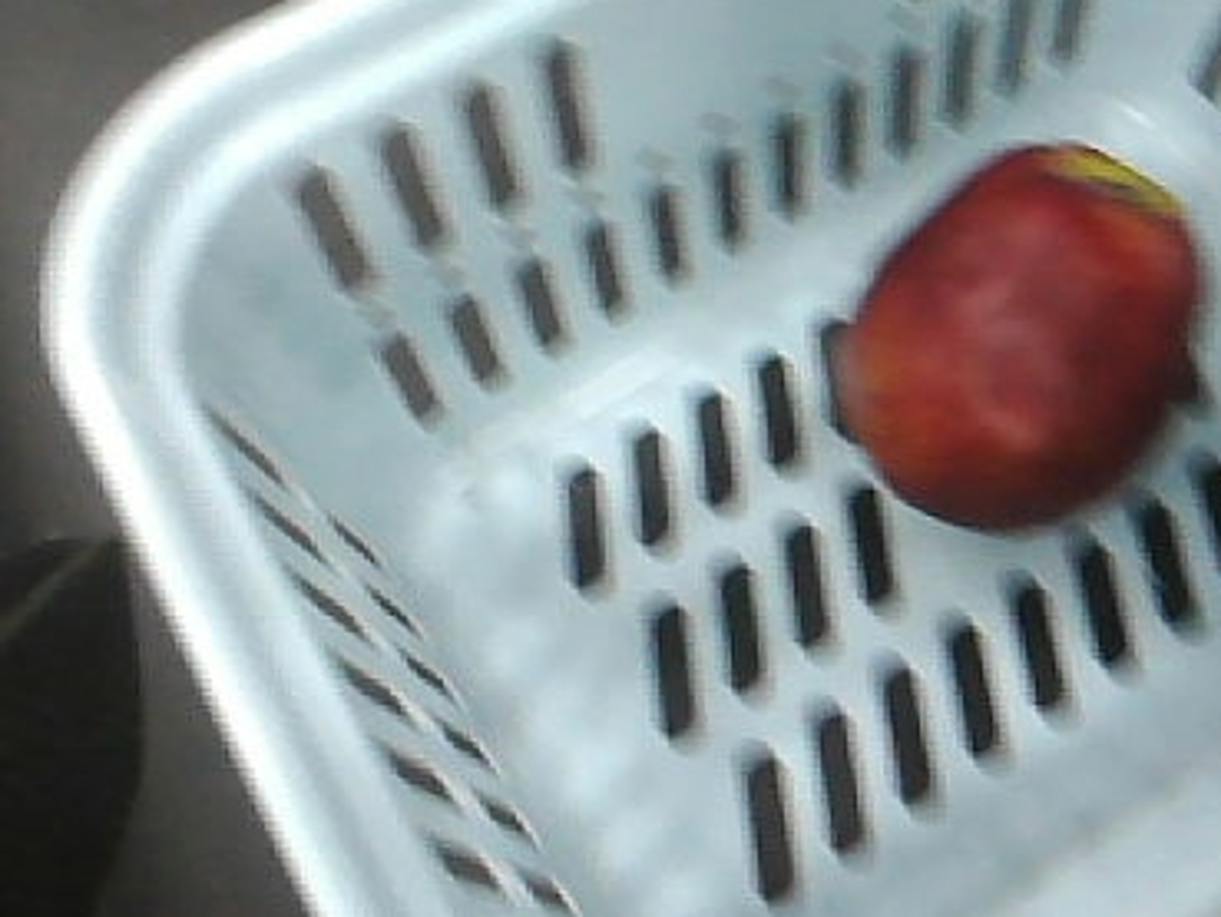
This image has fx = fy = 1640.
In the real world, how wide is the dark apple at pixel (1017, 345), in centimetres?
About 6.6 centimetres
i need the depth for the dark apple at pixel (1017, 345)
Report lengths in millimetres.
About 330 millimetres
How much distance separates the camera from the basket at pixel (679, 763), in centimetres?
About 36.3 centimetres
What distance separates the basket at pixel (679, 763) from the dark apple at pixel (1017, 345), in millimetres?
About 121 millimetres
